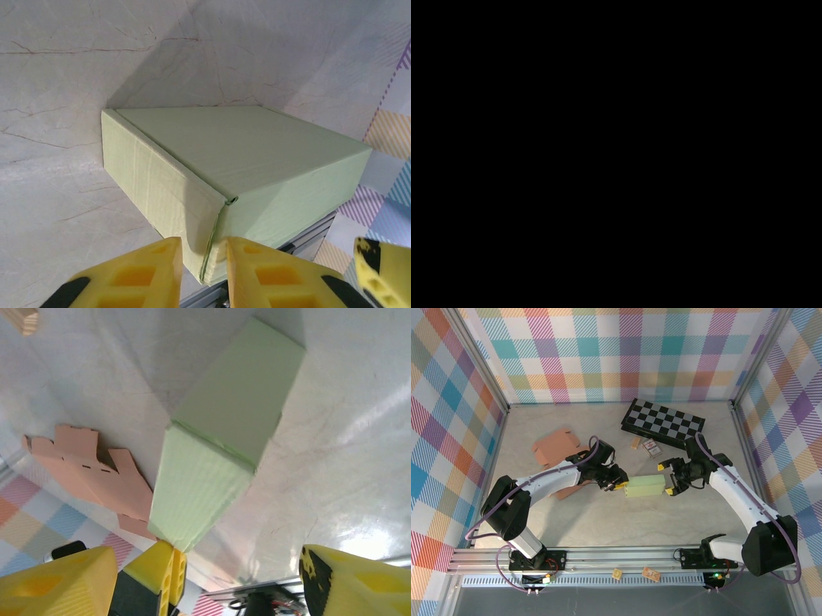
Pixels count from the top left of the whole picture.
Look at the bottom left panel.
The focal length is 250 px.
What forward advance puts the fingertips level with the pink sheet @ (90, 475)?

31.5 centimetres

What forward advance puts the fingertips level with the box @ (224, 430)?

2.8 centimetres

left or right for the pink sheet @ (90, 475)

left

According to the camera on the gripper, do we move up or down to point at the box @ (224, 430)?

up

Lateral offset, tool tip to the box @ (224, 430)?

right by 0.7 centimetres

